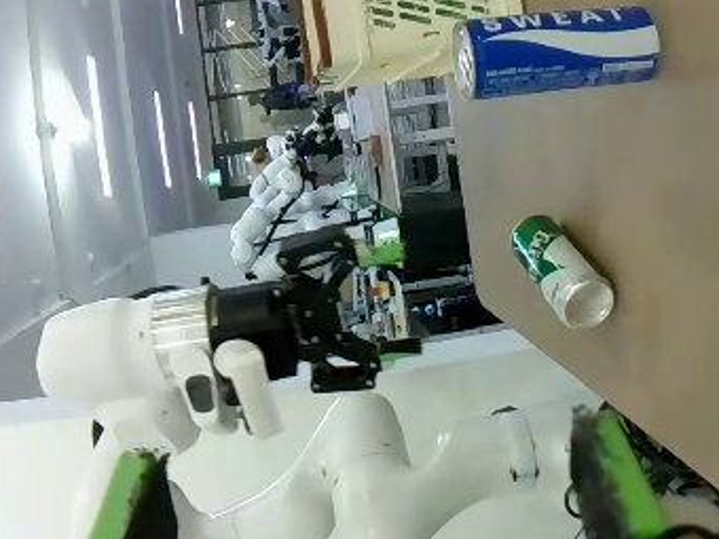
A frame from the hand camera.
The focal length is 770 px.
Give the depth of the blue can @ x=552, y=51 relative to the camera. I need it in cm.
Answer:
The blue can @ x=552, y=51 sits about 45 centimeters away.
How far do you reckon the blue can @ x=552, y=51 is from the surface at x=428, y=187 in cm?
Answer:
The distance is about 344 centimeters.
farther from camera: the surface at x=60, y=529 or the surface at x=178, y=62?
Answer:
Farther: the surface at x=178, y=62
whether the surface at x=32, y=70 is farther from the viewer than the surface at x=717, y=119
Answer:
Yep
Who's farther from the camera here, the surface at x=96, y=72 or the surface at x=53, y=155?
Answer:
The surface at x=96, y=72 is deeper.
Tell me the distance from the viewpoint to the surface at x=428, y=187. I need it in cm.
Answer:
Estimated at 387 centimeters.
